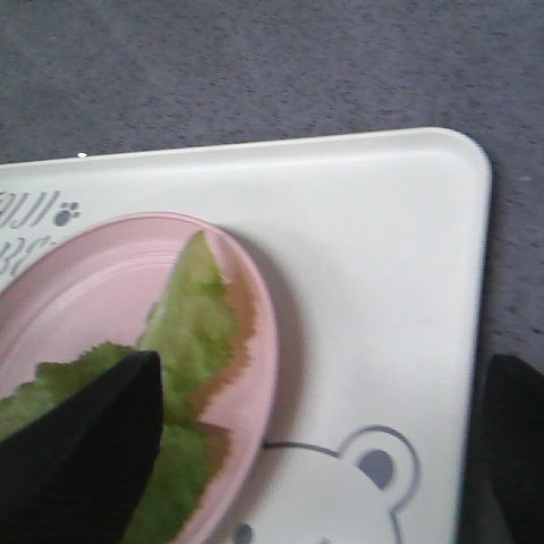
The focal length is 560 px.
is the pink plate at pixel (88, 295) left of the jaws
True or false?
True.
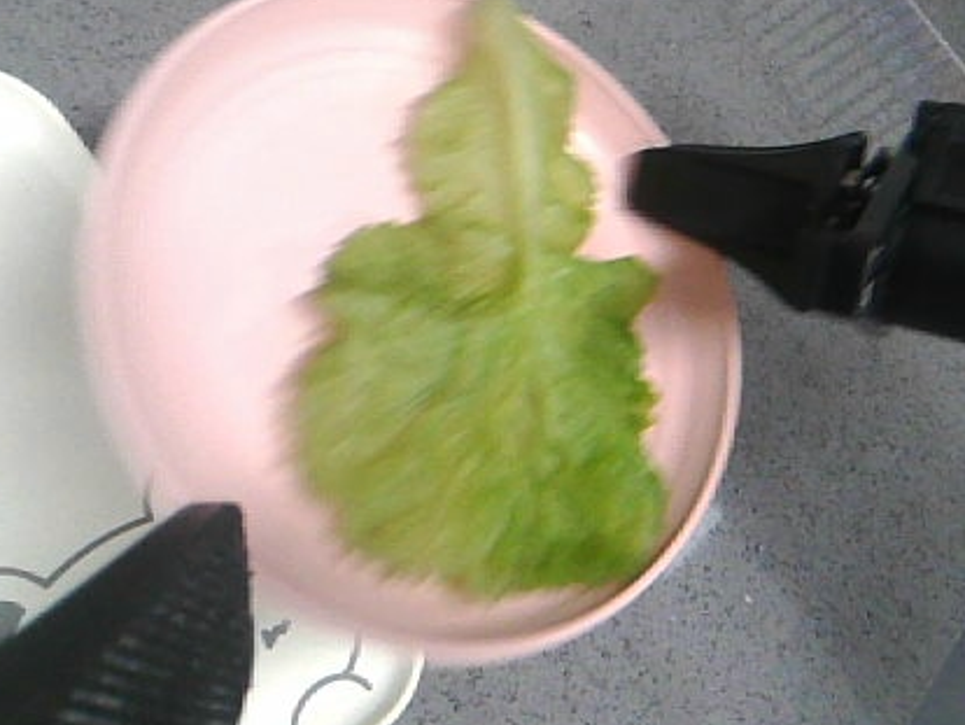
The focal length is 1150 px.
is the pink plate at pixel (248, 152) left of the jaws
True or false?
True.
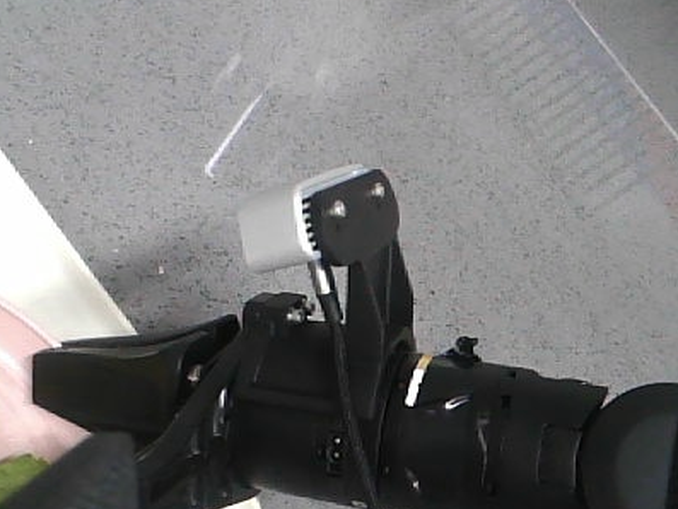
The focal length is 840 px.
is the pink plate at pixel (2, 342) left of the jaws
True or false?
True.
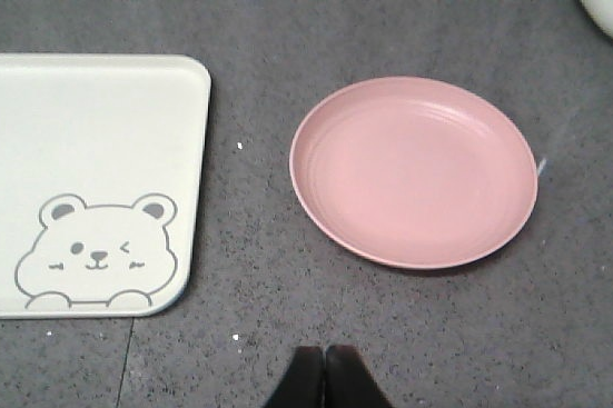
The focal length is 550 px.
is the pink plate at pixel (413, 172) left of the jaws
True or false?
False.
